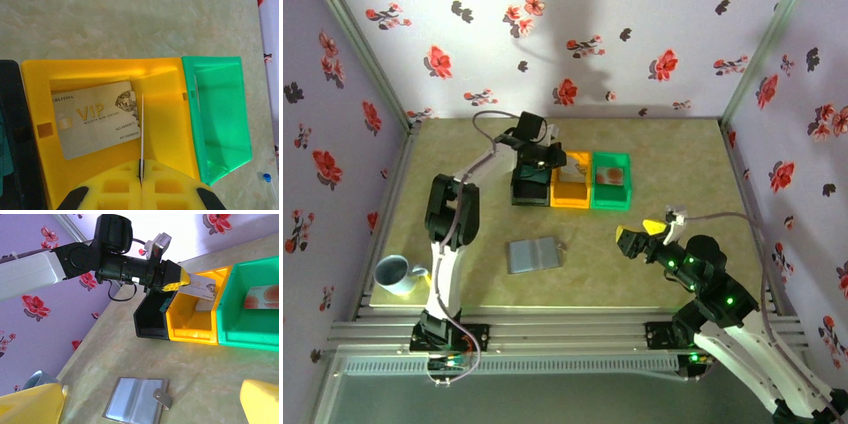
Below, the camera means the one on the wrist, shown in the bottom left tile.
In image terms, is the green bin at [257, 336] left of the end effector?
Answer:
no
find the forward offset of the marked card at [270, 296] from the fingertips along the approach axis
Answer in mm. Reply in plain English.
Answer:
Along where the gripper points, the separation between its tips and the marked card at [270, 296] is 277mm.
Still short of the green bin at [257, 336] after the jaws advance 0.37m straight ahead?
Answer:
no
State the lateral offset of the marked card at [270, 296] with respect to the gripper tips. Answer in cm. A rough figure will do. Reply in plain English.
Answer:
Laterally, the marked card at [270, 296] lies away from the gripper tips by 25cm right.
